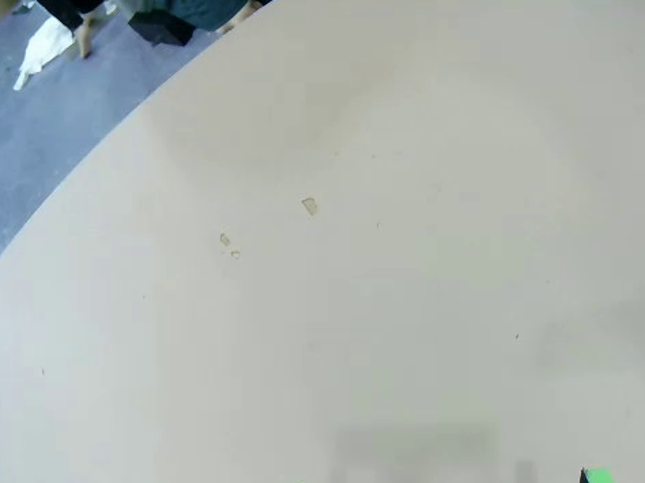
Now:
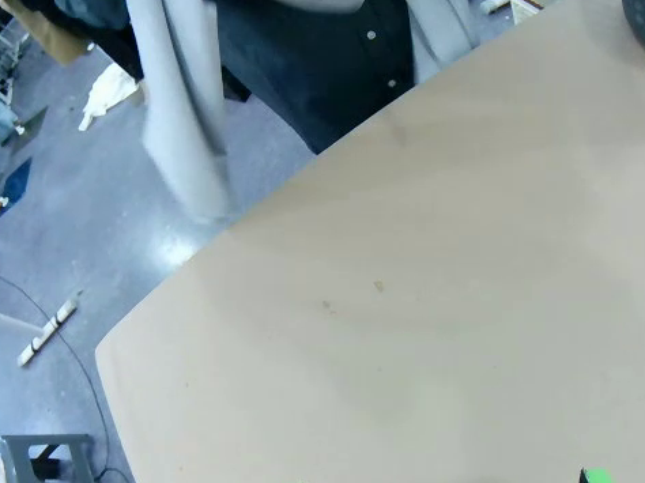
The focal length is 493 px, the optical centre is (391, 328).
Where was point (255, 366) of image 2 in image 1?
[122, 345]
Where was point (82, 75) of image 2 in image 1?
[20, 33]
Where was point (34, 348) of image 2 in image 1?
out of view
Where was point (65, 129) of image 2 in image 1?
[1, 91]
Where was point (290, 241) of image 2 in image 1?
[177, 151]
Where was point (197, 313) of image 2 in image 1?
[55, 269]
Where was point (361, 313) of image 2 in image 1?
[277, 253]
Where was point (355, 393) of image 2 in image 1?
[269, 389]
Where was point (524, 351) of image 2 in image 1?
[561, 313]
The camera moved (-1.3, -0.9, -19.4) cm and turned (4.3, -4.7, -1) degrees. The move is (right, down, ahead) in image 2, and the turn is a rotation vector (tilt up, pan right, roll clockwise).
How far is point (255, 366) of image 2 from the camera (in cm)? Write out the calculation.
In image 1: (122, 345)
Lens distortion: too large to triangulate
Depth ≈ 50.4 cm
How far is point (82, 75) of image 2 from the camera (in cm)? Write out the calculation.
In image 1: (20, 33)
Lens distortion: too large to triangulate
Depth ≈ 237.1 cm
